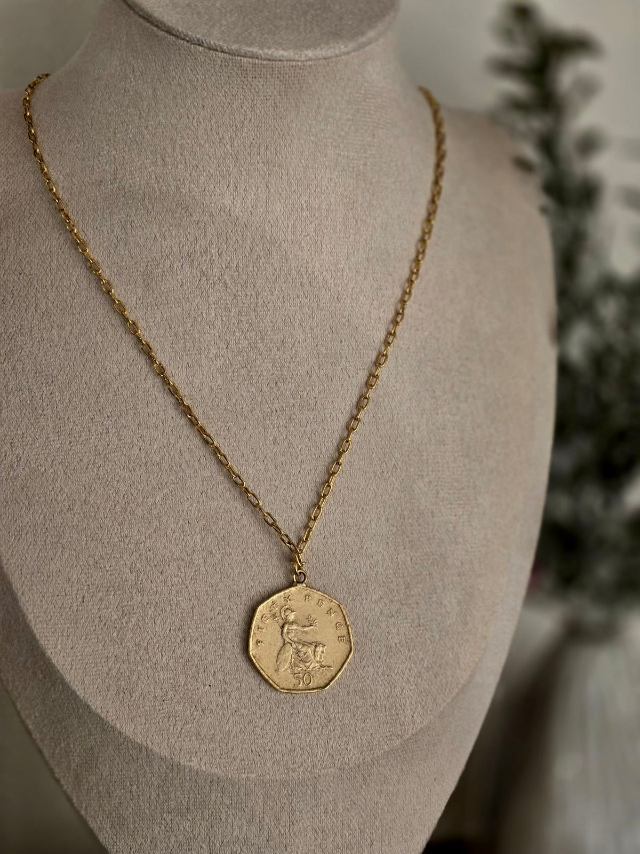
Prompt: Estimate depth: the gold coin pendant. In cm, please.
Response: ~33.9 centimetres.

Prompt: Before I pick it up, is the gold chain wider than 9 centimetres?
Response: Yes.

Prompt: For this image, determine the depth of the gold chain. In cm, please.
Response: ~35.1 centimetres.

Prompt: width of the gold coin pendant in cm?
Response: ~2.7 centimetres.

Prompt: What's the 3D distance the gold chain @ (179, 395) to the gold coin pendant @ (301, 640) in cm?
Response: ~7.4 centimetres.

